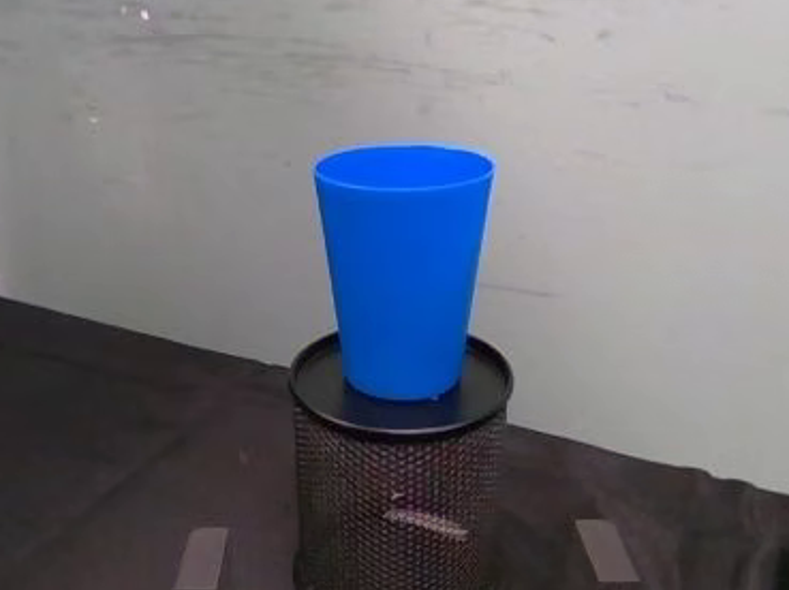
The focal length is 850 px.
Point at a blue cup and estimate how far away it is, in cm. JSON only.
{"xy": [400, 208], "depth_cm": 26.5}
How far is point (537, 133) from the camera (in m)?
0.704
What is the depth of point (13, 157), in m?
1.004
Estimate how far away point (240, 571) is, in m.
0.356
